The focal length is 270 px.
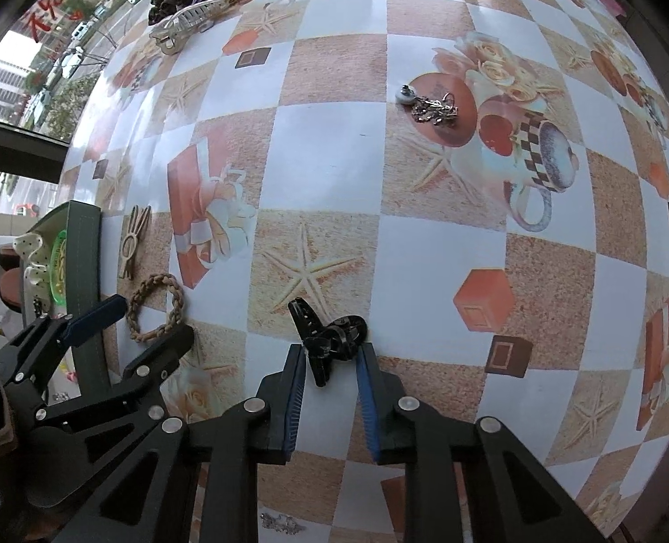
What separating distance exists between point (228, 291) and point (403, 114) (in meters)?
0.135

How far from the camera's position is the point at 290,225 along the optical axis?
0.136 meters

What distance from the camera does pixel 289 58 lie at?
0.142 m

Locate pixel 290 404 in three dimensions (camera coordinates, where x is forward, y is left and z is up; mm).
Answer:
(76, 13, -40)

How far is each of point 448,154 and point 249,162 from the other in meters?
0.108

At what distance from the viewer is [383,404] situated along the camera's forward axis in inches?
2.97

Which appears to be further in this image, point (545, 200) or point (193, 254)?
point (193, 254)

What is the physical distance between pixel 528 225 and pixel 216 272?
169 millimetres

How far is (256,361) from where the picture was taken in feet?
0.455

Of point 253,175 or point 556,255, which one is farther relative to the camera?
point 253,175

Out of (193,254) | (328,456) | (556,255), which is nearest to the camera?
(556,255)

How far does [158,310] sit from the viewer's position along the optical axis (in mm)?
155

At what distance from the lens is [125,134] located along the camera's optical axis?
6.83 inches

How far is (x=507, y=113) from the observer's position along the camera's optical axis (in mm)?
113

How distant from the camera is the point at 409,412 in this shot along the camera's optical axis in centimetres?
6.9

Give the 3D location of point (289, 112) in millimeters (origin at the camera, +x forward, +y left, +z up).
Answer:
(139, 25, 93)

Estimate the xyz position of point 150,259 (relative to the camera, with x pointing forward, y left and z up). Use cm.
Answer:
(15.8, 12.7, 1.0)

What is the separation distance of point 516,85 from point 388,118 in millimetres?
92

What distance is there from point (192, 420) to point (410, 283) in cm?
16.5

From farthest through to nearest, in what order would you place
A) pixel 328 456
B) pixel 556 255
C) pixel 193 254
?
pixel 193 254 → pixel 328 456 → pixel 556 255

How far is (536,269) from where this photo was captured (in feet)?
0.361

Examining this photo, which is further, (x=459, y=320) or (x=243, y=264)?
(x=243, y=264)

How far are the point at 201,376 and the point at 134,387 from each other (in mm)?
60
